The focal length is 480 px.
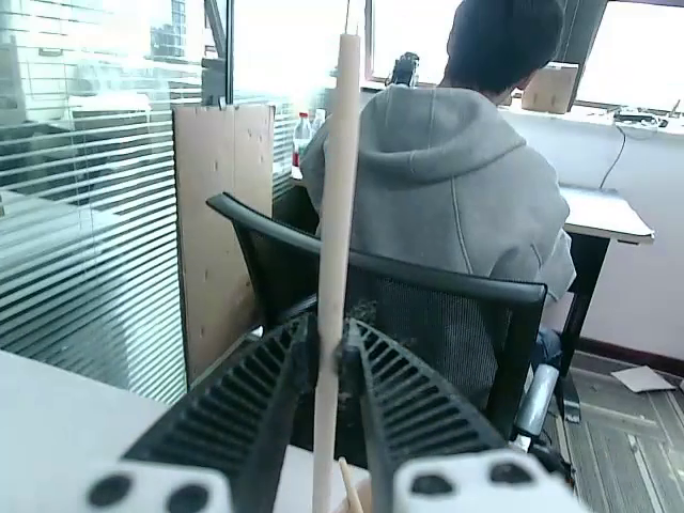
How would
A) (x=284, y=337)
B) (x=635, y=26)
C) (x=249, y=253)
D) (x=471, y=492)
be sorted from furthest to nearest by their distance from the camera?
(x=635, y=26), (x=249, y=253), (x=284, y=337), (x=471, y=492)

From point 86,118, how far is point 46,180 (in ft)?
0.456

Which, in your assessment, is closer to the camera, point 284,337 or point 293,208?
point 284,337

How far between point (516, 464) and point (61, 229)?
984 millimetres

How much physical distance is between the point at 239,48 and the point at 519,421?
3.755ft

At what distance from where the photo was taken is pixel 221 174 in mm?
1239

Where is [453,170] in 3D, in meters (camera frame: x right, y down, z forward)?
(0.149, -0.127, 0.708)

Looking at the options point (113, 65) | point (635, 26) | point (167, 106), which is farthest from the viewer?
point (635, 26)

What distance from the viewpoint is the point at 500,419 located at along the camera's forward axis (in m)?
0.677

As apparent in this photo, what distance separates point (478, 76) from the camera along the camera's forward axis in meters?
0.810

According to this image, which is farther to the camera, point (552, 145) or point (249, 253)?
point (552, 145)

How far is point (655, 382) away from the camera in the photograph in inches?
78.88

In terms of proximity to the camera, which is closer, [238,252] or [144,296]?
[144,296]

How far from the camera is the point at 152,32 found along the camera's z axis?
999 mm

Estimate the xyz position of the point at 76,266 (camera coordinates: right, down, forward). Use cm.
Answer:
(-52.8, 1.9, 92.8)

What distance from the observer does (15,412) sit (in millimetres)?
527

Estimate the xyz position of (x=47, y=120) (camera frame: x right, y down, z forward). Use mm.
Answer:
(-518, -233, 821)

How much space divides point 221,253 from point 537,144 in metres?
1.299

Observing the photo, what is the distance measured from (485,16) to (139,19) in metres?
0.669

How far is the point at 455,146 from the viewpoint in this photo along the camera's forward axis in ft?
2.322

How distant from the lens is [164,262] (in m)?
1.144

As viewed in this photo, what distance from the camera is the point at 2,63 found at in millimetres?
731

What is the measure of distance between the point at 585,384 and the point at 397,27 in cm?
166.3
